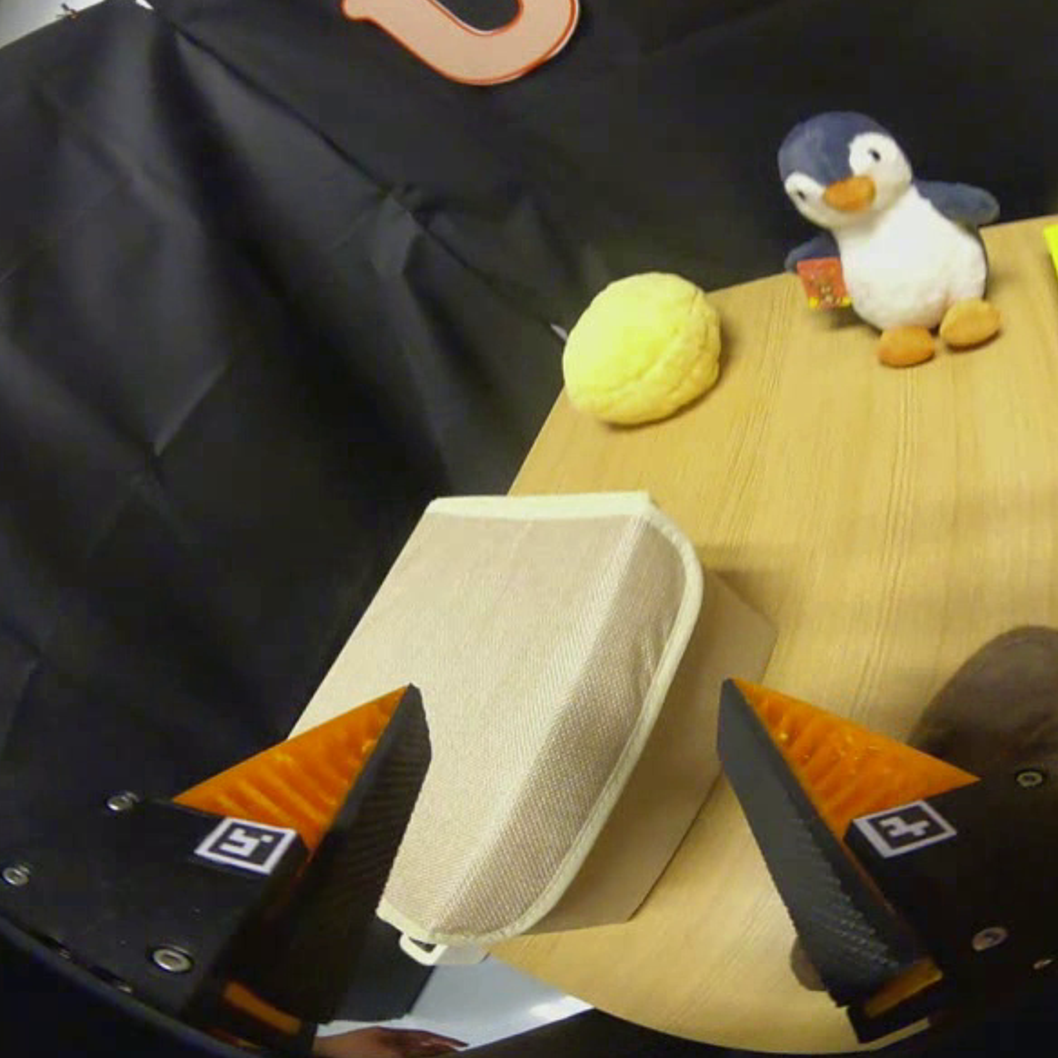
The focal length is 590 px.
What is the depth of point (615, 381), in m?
0.55
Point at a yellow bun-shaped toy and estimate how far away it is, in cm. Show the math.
Pixel: (642, 346)
Endpoints: (564, 349), (723, 349)
Size in pixels = 723 - 564 = 159 px
Actual size: about 15.4 cm
Distance = focal length * actual size / size in pixels = 590 * 15.4 / 159 = 57.1 cm
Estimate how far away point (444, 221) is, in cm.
87.9
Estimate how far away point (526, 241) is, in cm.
90.9
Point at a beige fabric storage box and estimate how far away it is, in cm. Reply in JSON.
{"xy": [524, 627], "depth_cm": 26.8}
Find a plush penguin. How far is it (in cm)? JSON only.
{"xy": [894, 247], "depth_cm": 38.6}
